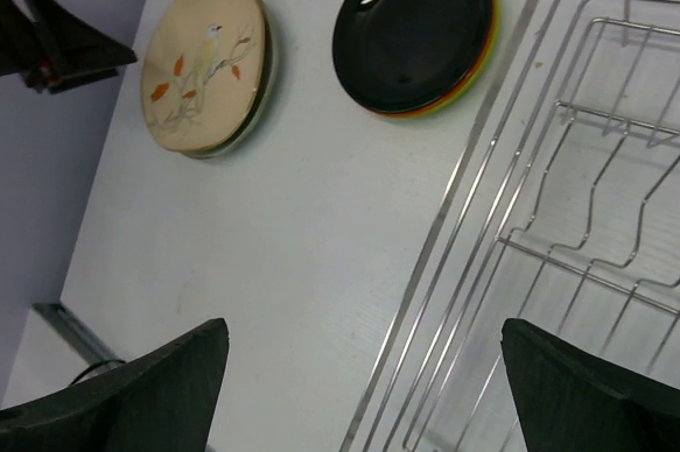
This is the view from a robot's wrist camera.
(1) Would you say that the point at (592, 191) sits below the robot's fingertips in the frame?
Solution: No
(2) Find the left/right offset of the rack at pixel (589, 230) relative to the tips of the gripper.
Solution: 7 inches to the right
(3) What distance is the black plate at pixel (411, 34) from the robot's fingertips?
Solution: Approx. 14 inches
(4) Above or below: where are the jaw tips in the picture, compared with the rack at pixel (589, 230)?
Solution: Below
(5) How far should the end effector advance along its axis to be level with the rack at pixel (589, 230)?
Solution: Approx. 6 inches
